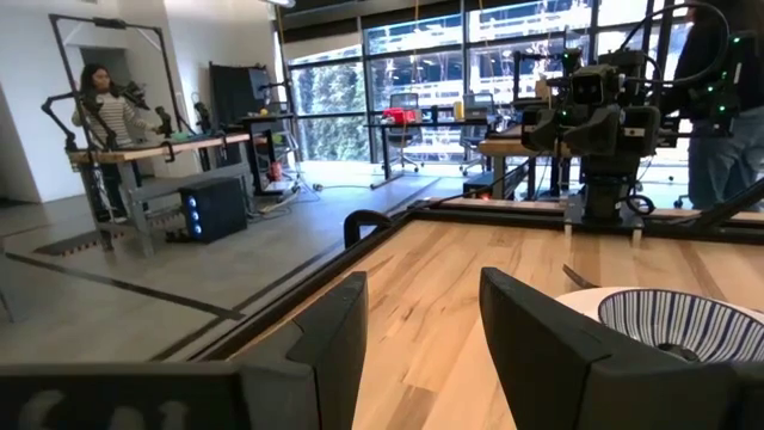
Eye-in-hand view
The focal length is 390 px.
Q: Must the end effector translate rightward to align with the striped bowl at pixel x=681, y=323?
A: yes
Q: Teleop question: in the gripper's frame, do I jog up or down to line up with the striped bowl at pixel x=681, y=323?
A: down
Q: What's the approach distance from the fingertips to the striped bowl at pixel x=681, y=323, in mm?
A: 202 millimetres
